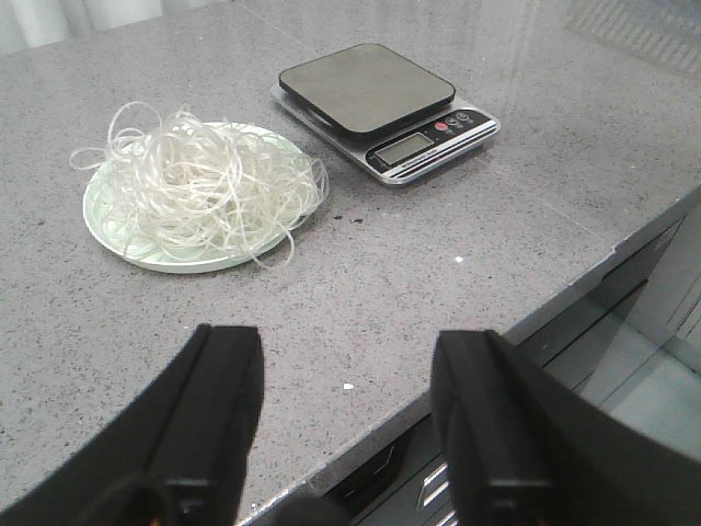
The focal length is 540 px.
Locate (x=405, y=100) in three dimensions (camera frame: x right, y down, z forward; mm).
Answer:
(52, -132, 514)

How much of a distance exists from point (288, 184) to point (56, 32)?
0.467 metres

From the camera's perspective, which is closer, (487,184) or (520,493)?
(520,493)

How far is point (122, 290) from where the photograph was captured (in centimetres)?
38.7

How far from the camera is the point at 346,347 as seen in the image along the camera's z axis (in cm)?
35.3

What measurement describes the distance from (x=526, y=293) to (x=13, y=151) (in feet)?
1.563

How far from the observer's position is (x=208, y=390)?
0.089 meters

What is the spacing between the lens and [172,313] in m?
0.372

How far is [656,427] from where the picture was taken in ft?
3.928

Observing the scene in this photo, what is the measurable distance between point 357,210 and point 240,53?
0.328 m

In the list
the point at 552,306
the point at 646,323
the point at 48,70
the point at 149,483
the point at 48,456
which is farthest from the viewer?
the point at 646,323

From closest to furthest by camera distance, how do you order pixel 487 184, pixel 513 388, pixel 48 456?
pixel 513 388 → pixel 48 456 → pixel 487 184

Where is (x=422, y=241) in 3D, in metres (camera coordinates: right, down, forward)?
(0.056, 0.002, 0.425)

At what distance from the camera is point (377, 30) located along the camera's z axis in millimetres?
719

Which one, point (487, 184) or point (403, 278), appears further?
point (487, 184)

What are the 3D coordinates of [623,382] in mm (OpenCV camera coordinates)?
(640, 339, 1274)

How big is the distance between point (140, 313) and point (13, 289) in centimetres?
9.9

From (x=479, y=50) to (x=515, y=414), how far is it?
0.656 m

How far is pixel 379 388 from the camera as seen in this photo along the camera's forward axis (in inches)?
13.07

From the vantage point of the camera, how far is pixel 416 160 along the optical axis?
467 millimetres

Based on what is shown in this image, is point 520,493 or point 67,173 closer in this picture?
point 520,493

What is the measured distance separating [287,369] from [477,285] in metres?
0.150

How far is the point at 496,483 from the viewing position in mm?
76
